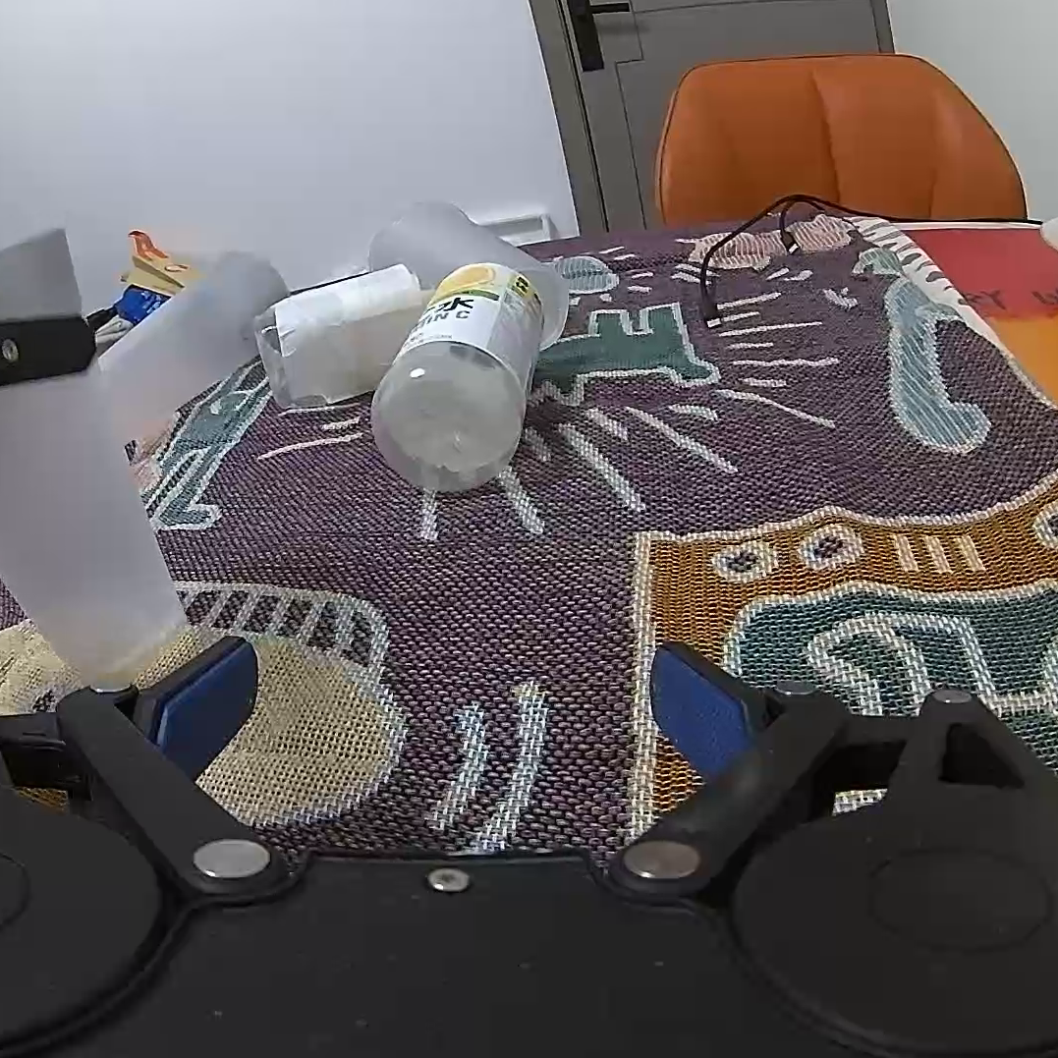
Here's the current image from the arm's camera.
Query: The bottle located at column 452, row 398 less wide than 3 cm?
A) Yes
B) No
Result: B)
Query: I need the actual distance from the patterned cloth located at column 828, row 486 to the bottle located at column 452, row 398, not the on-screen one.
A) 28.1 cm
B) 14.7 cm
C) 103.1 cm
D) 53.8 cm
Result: B)
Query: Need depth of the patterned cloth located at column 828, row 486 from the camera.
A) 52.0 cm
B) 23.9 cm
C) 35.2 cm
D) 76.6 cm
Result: B)
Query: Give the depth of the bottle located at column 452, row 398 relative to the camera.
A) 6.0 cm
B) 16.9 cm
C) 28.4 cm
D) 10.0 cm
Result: C)
